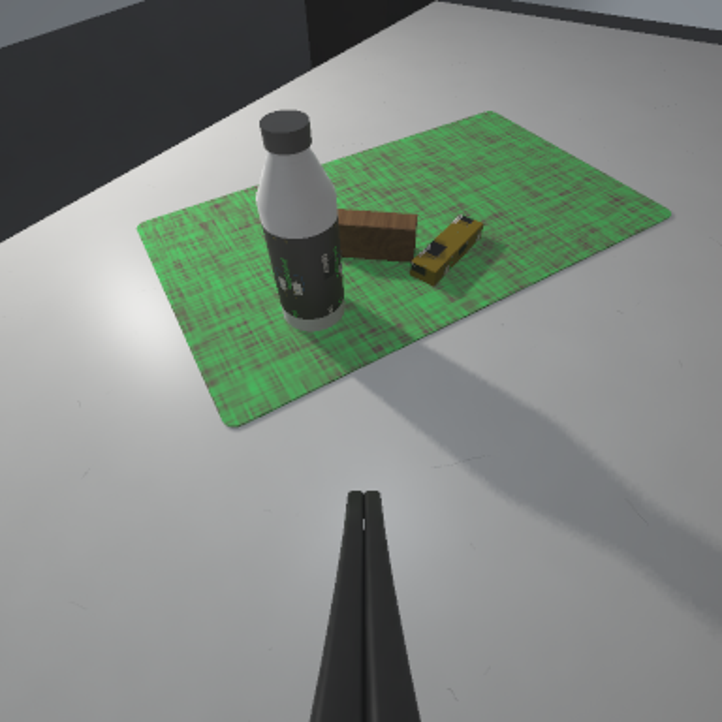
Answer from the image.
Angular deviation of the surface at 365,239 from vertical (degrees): 0
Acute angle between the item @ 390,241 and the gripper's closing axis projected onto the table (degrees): 9
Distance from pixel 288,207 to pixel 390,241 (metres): 0.14
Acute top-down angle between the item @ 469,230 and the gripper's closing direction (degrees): 52
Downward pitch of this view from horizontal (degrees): 53
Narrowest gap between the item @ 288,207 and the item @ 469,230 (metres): 0.07
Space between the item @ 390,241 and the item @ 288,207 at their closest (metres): 0.04
